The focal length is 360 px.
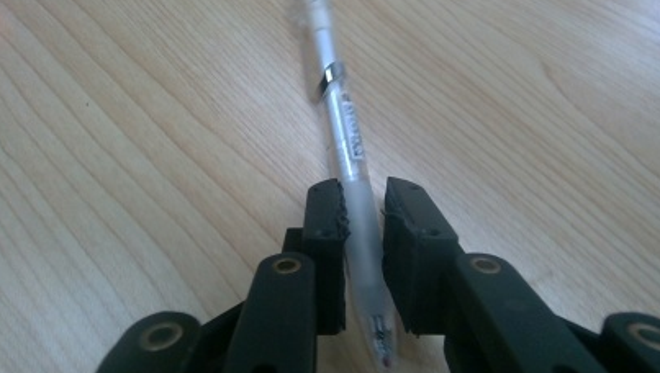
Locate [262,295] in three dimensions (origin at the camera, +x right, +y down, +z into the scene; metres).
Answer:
(-0.011, 0.019, 0.061)

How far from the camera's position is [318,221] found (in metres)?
0.07

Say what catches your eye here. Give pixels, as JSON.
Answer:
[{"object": "clear pen", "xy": [346, 148]}]

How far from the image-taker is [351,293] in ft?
0.30

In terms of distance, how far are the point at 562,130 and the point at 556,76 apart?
0.071 ft

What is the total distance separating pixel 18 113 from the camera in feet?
0.44

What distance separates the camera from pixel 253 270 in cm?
11.1

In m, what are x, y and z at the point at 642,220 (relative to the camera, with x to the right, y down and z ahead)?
(0.097, 0.010, 0.109)

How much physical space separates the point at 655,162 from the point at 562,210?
36mm

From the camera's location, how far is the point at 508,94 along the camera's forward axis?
0.12 meters

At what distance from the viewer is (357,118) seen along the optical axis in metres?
0.12

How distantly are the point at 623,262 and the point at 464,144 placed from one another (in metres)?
0.06

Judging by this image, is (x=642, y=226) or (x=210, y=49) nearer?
(x=642, y=226)

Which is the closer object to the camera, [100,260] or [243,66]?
[100,260]

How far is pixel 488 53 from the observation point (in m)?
0.13

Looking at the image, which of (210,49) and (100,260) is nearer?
(100,260)

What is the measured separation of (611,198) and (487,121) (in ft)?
0.15

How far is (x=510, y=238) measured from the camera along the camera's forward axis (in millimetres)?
110
